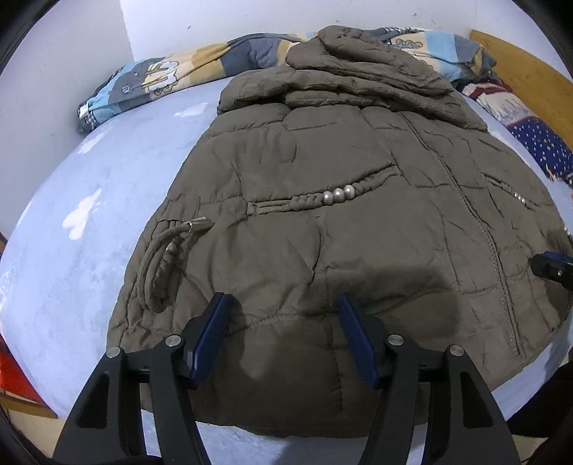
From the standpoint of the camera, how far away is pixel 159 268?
0.12 meters

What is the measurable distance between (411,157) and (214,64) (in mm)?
649

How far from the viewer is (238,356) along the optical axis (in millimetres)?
99

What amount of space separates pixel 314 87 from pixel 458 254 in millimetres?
253

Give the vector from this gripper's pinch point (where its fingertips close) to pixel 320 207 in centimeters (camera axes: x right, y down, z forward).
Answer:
(2.6, -5.8, 3.1)

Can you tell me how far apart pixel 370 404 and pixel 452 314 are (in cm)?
6.9

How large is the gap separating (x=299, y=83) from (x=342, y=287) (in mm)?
257

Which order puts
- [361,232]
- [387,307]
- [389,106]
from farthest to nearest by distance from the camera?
[389,106]
[361,232]
[387,307]

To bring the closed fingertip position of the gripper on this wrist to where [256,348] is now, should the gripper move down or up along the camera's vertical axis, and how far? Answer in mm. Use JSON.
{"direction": "down", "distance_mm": 20}

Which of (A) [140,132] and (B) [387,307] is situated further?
(A) [140,132]

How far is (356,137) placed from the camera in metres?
0.20

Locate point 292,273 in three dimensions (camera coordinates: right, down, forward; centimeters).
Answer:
(0.4, 1.9, 12.5)

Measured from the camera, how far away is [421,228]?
0.13 m

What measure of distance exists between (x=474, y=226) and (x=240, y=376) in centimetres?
19.3

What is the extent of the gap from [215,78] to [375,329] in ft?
2.46

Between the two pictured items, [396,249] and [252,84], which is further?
[252,84]

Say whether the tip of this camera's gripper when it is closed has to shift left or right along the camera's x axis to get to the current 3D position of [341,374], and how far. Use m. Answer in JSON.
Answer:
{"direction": "right", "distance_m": 0.028}

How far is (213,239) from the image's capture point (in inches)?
5.35

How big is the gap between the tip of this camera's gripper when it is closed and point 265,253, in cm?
2.9

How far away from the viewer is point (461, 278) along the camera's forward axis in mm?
107

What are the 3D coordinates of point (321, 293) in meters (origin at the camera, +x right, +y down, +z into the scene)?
(0.020, 0.030, 0.117)

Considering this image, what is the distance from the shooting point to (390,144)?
0.19 metres

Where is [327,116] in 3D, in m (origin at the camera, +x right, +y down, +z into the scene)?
(0.049, -0.145, 0.228)

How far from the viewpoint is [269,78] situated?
0.24m

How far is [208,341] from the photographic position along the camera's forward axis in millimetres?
78

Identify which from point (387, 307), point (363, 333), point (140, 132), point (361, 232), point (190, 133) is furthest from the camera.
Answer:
point (140, 132)

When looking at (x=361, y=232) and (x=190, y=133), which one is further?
(x=190, y=133)
